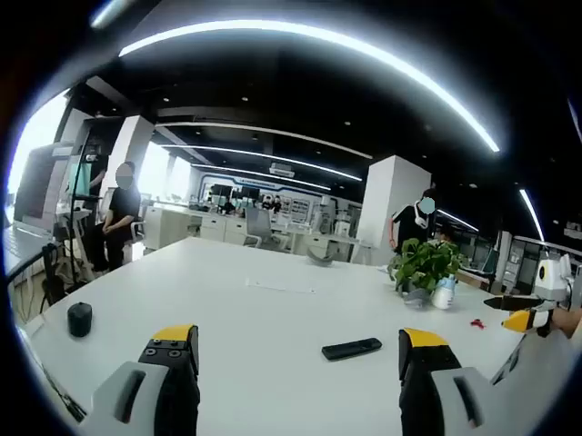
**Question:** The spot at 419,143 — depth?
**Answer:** ~2457 millimeters.

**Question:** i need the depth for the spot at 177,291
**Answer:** ~435 millimeters.

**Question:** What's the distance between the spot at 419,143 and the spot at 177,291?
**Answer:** ~3495 millimeters.

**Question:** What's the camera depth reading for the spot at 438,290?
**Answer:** ~650 millimeters.

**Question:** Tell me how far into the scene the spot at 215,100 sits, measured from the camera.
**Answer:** ~2477 millimeters.

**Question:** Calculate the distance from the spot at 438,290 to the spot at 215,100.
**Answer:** ~3788 millimeters.

